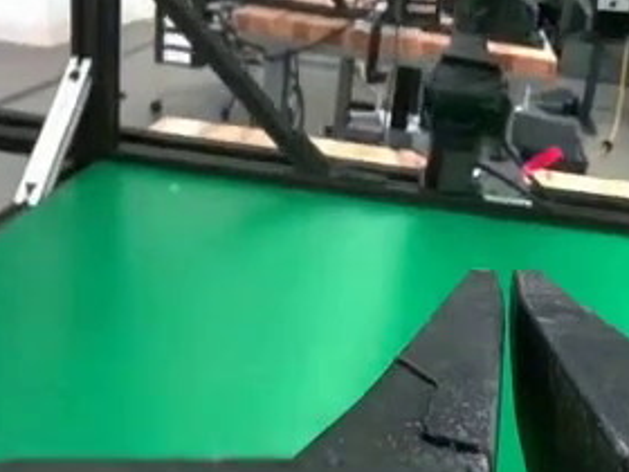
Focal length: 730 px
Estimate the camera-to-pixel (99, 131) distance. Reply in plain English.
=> 85.5 cm.
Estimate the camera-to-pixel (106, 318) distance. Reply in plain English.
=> 56.2 cm.
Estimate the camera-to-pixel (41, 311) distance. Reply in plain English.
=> 56.9 cm.
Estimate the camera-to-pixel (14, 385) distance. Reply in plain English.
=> 48.6 cm.
